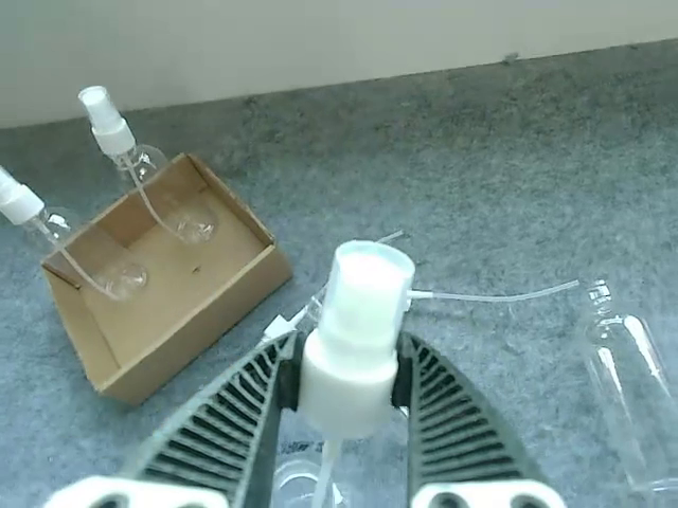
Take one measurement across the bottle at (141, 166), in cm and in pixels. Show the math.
Actual size ≈ 14.7 cm
Edges: (79, 94), (205, 240)
Size in pixels = √((205 − 79)² + (240 − 94)²) = 193 px
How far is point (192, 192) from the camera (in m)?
0.41
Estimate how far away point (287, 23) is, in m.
0.43
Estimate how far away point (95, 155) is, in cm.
52.6
